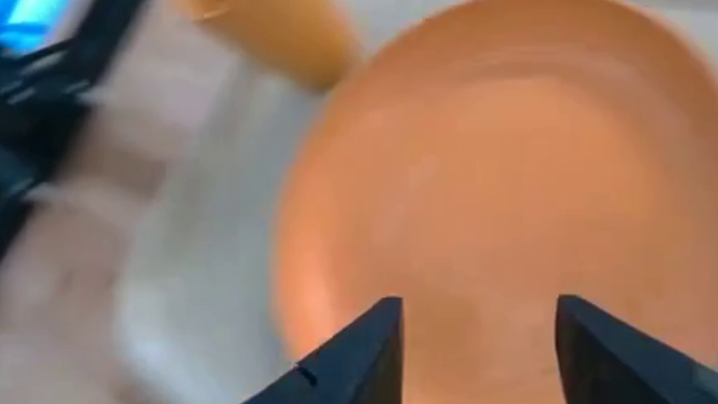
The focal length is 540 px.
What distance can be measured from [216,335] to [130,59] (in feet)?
1.099

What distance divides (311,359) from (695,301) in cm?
19.5

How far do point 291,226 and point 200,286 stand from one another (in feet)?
0.368

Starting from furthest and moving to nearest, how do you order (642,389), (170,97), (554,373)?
(170,97) > (554,373) > (642,389)

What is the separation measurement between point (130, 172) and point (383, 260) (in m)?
0.295

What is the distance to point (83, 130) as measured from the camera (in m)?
0.583

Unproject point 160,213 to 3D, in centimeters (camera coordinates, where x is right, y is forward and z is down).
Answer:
(-14.7, 42.9, 0.9)

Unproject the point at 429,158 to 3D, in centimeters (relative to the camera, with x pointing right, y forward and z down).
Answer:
(4.3, 32.3, -2.6)

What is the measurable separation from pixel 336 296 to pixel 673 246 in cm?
18.4

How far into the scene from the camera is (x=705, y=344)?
18.8cm

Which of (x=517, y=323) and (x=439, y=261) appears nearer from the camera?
(x=517, y=323)

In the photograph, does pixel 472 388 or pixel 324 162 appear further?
pixel 324 162

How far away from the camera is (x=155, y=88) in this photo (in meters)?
0.536

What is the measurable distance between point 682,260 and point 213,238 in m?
0.315

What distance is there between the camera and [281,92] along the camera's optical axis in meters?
0.426

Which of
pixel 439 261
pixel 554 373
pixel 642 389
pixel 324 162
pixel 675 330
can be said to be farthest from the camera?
pixel 324 162

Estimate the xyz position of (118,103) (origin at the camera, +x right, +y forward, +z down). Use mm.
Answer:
(-230, 562, -94)

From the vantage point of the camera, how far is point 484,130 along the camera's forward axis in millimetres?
309

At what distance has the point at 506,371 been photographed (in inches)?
9.97

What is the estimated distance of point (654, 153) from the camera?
0.245 meters

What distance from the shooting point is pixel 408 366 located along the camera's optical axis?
0.925ft

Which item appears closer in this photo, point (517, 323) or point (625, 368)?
point (625, 368)

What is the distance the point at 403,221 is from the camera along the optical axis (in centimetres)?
31.9
